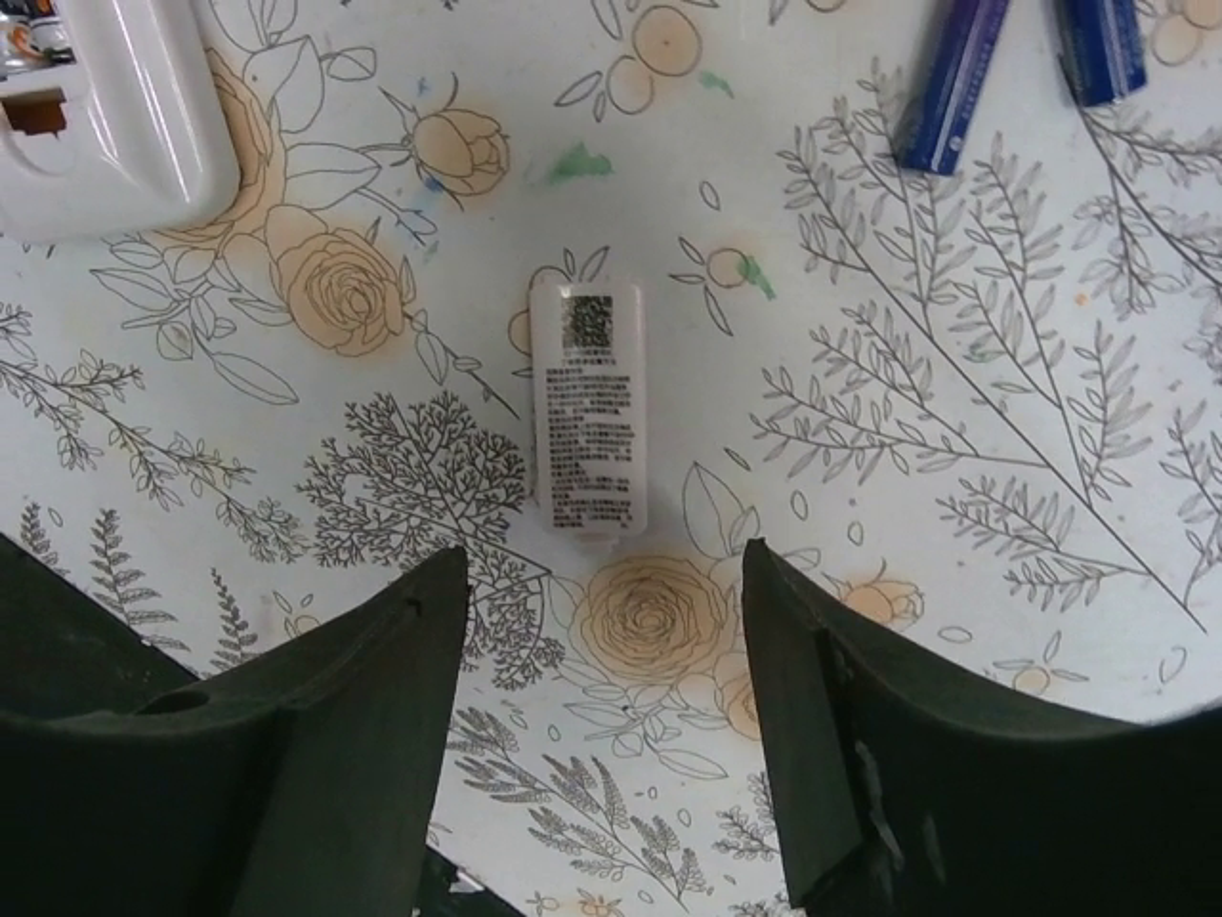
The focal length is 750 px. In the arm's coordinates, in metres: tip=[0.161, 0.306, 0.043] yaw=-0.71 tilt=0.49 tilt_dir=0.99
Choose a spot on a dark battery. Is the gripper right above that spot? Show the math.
Dark battery: pixel (52, 48)
Going straight down, the gripper lands at: (614, 501)
Gap right in the image ≈ -0.094 m
Gap up in the image ≈ 0.092 m
Image right, in the arm's axes = (cos(yaw), sin(yaw)) = (cos(-0.71), sin(-0.71)) = (0.758, -0.652)
Image up, in the arm's axes = (-sin(yaw), cos(yaw)) = (0.652, 0.758)
Move = gap right · image right + gap up · image up = -0.094 · (0.758, -0.652) + 0.092 · (0.652, 0.758) = (-0.011, 0.131) m
Target = tip + move = (0.161, 0.306) + (-0.011, 0.131) = (0.150, 0.437) m
Distance to move = √((-0.011)² + 0.131²) = 0.131 m
Lined up (within 0.02 m)? 0.131 ≥ 0.02, so no
